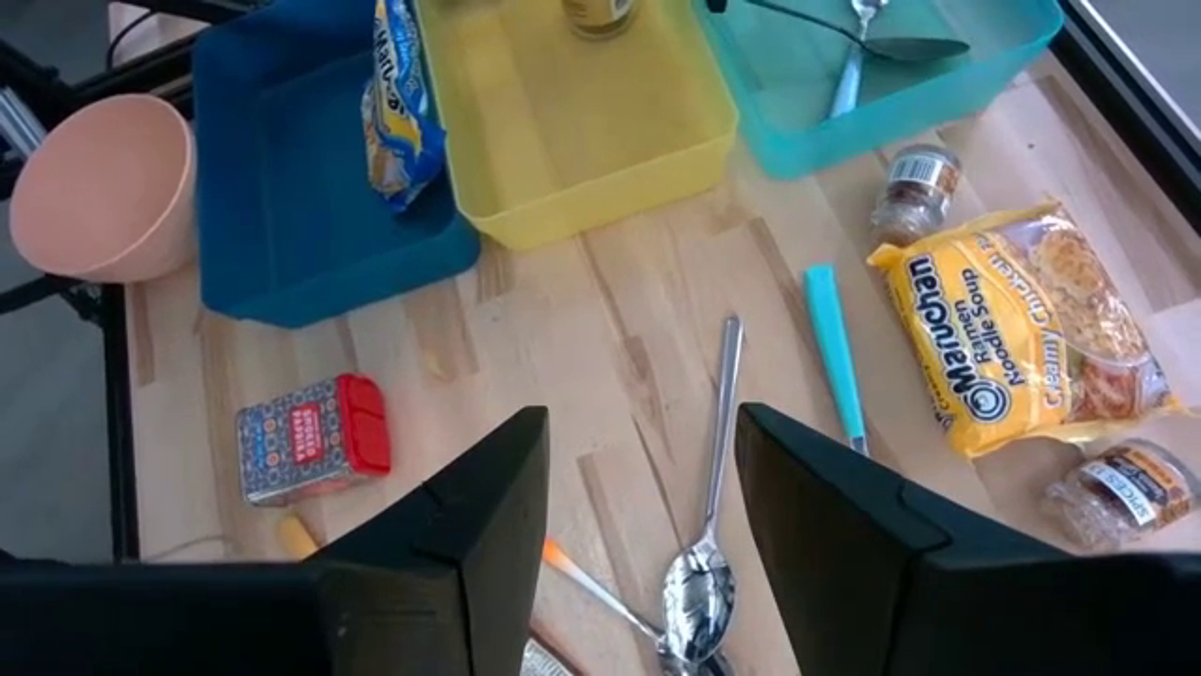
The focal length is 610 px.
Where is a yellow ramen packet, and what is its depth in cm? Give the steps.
Pixel: (1023, 348)
Opposite edges: (972, 222), (1071, 441)
Apparent size = √((1071 - 972)² + (441 - 222)²) = 240 px
Actual size ≈ 13.1 cm
Depth = focal length × actual size / apparent size = 610 × 13.1 / 240 = 33.3 cm
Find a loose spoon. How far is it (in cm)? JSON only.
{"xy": [708, 545], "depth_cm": 35.7}
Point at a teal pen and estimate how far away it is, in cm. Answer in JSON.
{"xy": [834, 357], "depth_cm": 37.2}
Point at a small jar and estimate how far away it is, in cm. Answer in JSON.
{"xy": [916, 179], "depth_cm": 36.9}
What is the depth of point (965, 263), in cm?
34.4
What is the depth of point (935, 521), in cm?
6.6
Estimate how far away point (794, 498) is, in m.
0.088
